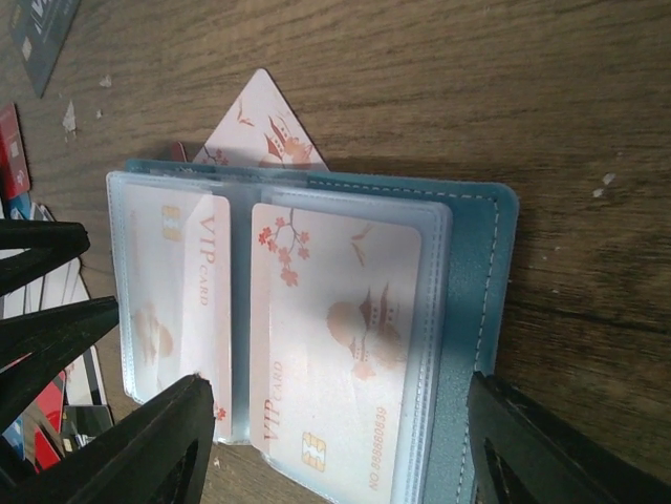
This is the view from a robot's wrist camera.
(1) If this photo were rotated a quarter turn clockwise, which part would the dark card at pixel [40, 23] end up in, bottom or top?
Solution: Top.
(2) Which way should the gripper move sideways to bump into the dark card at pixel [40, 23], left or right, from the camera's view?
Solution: Left.
